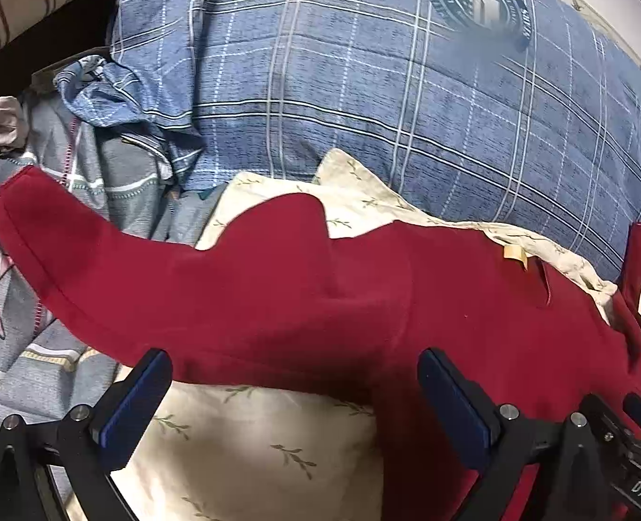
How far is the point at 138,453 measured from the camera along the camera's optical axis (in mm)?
105

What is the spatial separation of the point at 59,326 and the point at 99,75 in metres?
0.322

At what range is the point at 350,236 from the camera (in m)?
0.270

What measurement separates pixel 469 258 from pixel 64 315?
351 millimetres

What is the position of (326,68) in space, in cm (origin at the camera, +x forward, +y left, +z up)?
(27.2, -1.1, 21.1)

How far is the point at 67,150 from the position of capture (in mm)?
197

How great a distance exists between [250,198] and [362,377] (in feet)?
0.697

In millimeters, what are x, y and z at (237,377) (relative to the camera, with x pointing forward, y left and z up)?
(138, 42, -61)

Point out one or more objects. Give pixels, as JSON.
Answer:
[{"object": "striped cushion", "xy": [2, 8]}]

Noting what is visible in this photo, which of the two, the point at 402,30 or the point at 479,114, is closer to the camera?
the point at 402,30

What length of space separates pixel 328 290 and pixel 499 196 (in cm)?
27.6

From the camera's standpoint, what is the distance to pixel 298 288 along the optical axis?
15.0 centimetres

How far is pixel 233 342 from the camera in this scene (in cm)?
13.6

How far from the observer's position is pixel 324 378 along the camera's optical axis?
0.471 feet

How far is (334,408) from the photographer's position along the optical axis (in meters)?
0.149

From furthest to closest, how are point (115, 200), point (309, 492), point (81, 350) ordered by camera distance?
point (115, 200) > point (81, 350) > point (309, 492)

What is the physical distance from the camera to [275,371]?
0.138m

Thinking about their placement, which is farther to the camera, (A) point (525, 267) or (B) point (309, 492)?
(A) point (525, 267)
